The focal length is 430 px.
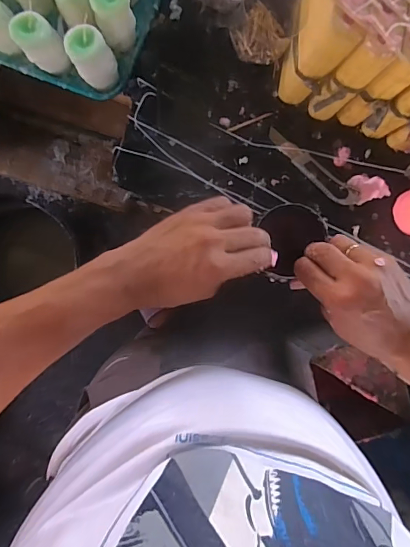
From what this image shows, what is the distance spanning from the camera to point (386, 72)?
0.495 m

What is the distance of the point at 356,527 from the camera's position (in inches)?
11.16

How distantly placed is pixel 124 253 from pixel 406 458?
976 millimetres

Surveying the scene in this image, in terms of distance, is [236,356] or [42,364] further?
[236,356]

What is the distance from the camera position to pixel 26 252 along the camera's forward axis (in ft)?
4.523

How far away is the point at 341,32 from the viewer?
45.7 centimetres

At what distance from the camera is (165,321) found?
1.388 metres

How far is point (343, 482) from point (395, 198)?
0.500m

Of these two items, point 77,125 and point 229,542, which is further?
point 77,125

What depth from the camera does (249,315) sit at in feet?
4.578

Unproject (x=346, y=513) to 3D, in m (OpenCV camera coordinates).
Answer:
(0.092, 0.153, 0.290)

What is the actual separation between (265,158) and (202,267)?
0.360m

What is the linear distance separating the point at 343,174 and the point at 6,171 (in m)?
1.043

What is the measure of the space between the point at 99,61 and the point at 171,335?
0.935 metres

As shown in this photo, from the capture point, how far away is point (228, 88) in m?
0.655

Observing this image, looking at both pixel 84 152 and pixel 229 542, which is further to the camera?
pixel 84 152

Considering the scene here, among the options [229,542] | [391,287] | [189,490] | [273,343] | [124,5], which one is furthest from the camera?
[273,343]

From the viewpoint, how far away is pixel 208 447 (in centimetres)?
30.0

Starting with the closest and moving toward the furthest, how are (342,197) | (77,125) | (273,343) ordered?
(342,197), (77,125), (273,343)

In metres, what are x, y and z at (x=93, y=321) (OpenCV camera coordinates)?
(-0.096, 0.041, 0.385)

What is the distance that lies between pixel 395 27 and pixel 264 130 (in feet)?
0.798

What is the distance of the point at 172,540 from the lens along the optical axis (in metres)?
0.233

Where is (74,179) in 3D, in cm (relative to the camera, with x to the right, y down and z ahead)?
(-38.4, -28.1, 127.1)
